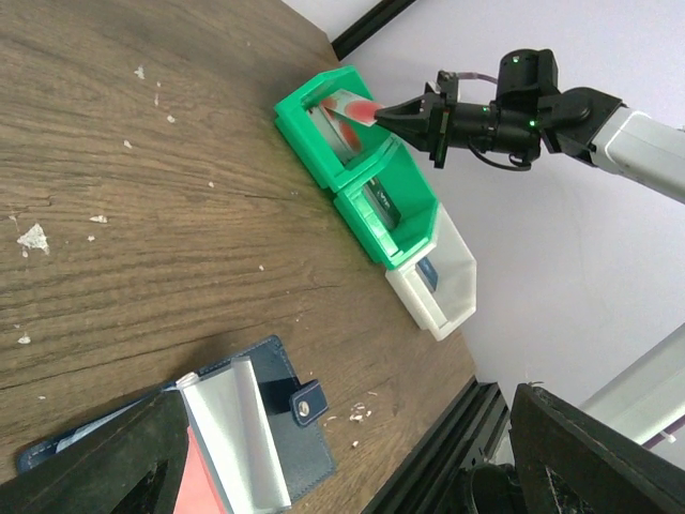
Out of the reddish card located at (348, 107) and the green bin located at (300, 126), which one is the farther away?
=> reddish card
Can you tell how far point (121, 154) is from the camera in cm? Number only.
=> 30.5
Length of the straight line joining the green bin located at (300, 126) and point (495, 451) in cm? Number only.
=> 53.7
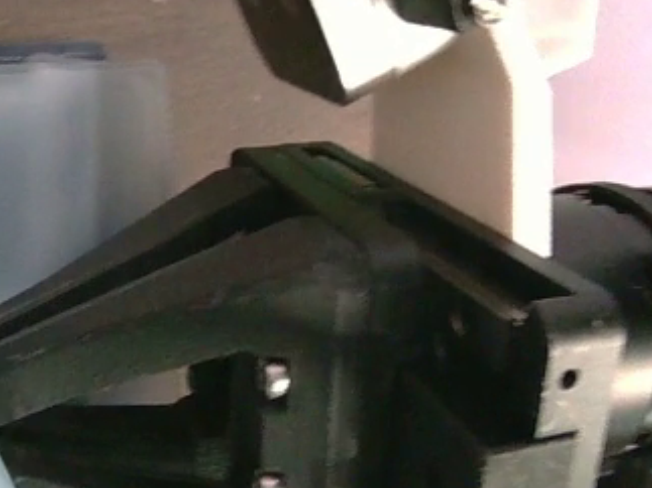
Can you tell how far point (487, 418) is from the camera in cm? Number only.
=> 11.3
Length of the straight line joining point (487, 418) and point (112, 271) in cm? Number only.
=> 6.6
